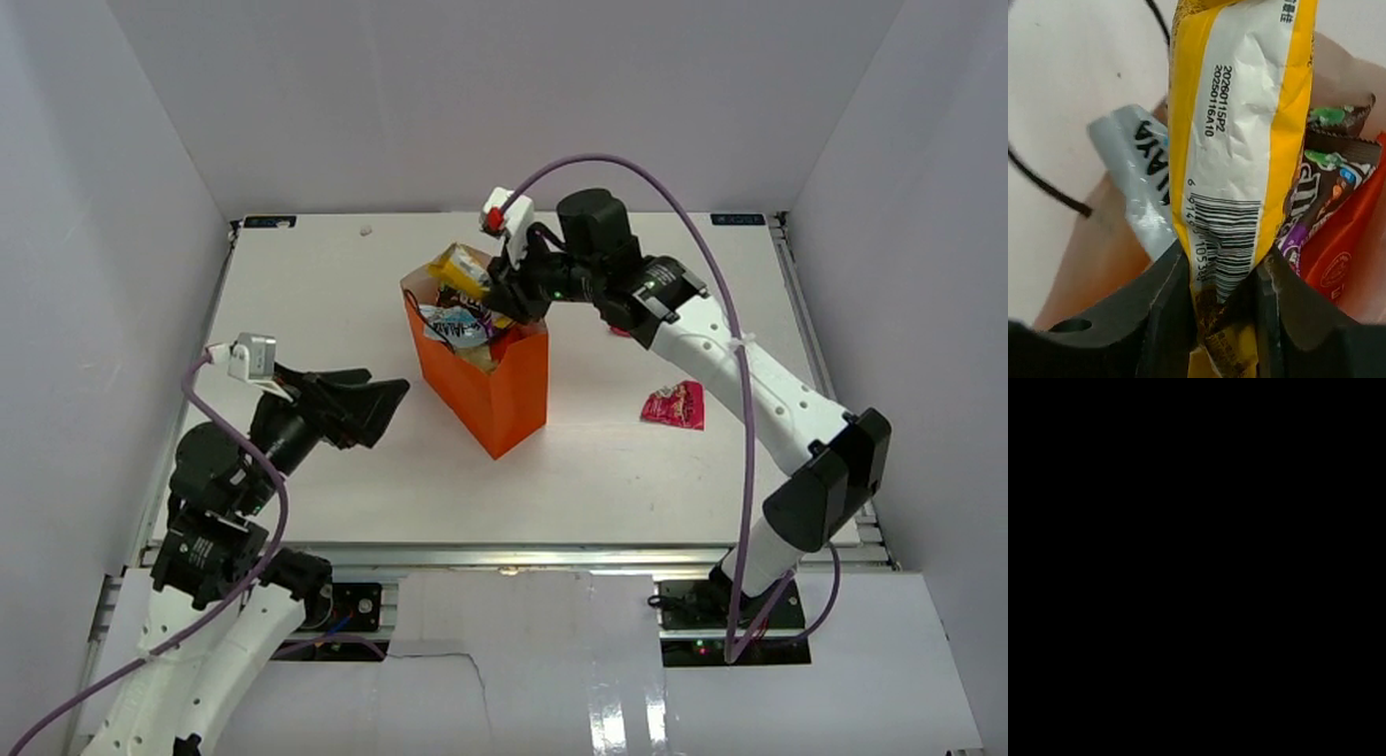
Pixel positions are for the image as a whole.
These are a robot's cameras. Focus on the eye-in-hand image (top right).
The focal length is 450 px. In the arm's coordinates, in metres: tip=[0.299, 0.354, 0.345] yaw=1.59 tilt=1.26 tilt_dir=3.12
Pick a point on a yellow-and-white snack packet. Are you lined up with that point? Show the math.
Yellow-and-white snack packet: at (1240, 130)
Spot straight below the gripper: (1226, 244)
Gap right in the image ≈ -0.001 m
Gap up in the image ≈ 0.012 m
Image right, in the arm's axes = (cos(yaw), sin(yaw)) = (cos(1.59), sin(1.59)) = (-0.019, 1.000)
Image up, in the arm's axes = (-sin(yaw), cos(yaw)) = (-1.000, -0.019)
Move = gap right × image right + gap up × image up = -0.001 × (-0.019, 1.000) + 0.012 × (-1.000, -0.019) = (-0.012, -0.001) m
Goal = tip + move = (0.299, 0.354) + (-0.012, -0.001) = (0.287, 0.353) m
Distance to move = √((-0.012)² + (-0.001)²) = 0.012 m
Lined up (within 0.02 m)? 0.012 < 0.02, so yes
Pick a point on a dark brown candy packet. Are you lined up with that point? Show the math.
Dark brown candy packet: at (1329, 185)
Spot straight below the gripper: (1226, 244)
Gap right in the image ≈ 0.058 m
Gap up in the image ≈ 0.052 m
Image right, in the arm's axes = (cos(yaw), sin(yaw)) = (cos(1.59), sin(1.59)) = (-0.019, 1.000)
Image up, in the arm's axes = (-sin(yaw), cos(yaw)) = (-1.000, -0.019)
Move = gap right × image right + gap up × image up = 0.058 × (-0.019, 1.000) + 0.052 × (-1.000, -0.019) = (-0.053, 0.057) m
Goal = tip + move = (0.299, 0.354) + (-0.053, 0.057) = (0.246, 0.411) m
Distance to move = √((-0.053)² + 0.057²) = 0.078 m
Lined up (within 0.02 m)? 0.078 ≥ 0.02, so no
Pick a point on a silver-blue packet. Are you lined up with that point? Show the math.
Silver-blue packet: at (1137, 178)
Spot straight below the gripper: (1226, 244)
Gap right in the image ≈ -0.039 m
Gap up in the image ≈ 0.046 m
Image right, in the arm's axes = (cos(yaw), sin(yaw)) = (cos(1.59), sin(1.59)) = (-0.019, 1.000)
Image up, in the arm's axes = (-sin(yaw), cos(yaw)) = (-1.000, -0.019)
Move = gap right × image right + gap up × image up = -0.039 × (-0.019, 1.000) + 0.046 × (-1.000, -0.019) = (-0.045, -0.040) m
Goal = tip + move = (0.299, 0.354) + (-0.045, -0.040) = (0.254, 0.314) m
Distance to move = √((-0.045)² + (-0.040)²) = 0.060 m
Lined up (within 0.02 m)? 0.060 ≥ 0.02, so no
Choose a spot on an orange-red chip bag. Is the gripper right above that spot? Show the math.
Orange-red chip bag: at (1335, 241)
Spot straight below the gripper: (1226, 244)
Gap right in the image ≈ 0.066 m
Gap up in the image ≈ 0.027 m
Image right, in the arm's axes = (cos(yaw), sin(yaw)) = (cos(1.59), sin(1.59)) = (-0.019, 1.000)
Image up, in the arm's axes = (-sin(yaw), cos(yaw)) = (-1.000, -0.019)
Move = gap right × image right + gap up × image up = 0.066 × (-0.019, 1.000) + 0.027 × (-1.000, -0.019) = (-0.028, 0.065) m
Goal = tip + move = (0.299, 0.354) + (-0.028, 0.065) = (0.271, 0.419) m
Distance to move = √((-0.028)² + 0.065²) = 0.071 m
Lined up (within 0.02 m)? 0.071 ≥ 0.02, so no
